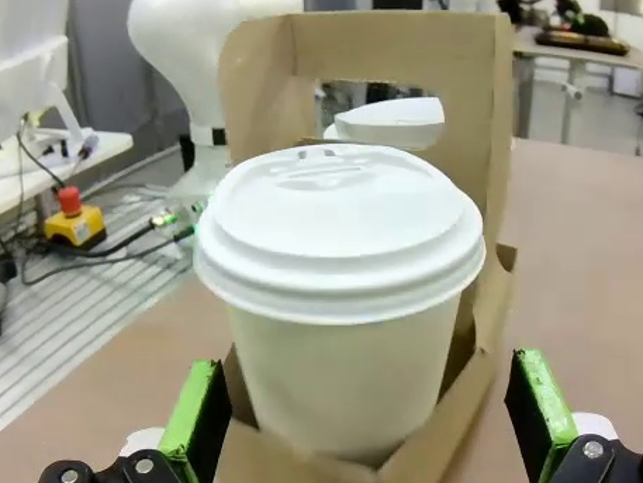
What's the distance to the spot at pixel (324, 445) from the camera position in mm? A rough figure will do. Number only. 168
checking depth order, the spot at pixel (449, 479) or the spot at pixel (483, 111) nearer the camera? spot at pixel (483, 111)
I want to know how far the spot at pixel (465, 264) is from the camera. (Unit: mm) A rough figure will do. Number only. 139
